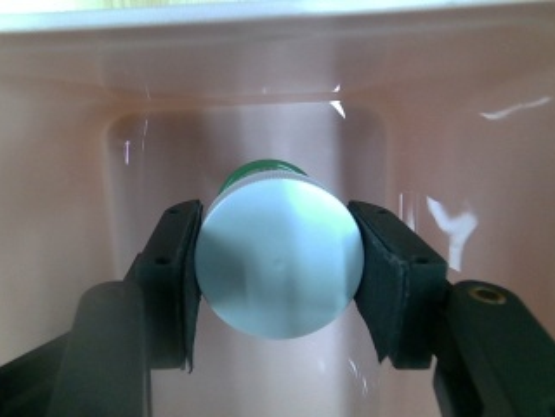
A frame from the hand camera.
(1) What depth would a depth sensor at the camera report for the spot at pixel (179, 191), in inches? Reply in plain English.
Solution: It's roughly 7.4 inches from the lens.
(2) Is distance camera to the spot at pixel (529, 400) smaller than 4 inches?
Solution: yes
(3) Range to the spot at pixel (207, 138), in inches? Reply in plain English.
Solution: Roughly 7.2 inches.
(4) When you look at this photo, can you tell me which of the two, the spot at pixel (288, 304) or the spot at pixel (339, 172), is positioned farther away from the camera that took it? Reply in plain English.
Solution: The spot at pixel (339, 172), it's more distant.
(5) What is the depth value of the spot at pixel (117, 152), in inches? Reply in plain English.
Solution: Close to 7.2 inches.
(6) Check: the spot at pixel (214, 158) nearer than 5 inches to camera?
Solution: no
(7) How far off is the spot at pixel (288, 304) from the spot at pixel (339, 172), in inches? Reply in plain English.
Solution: 4.7 inches
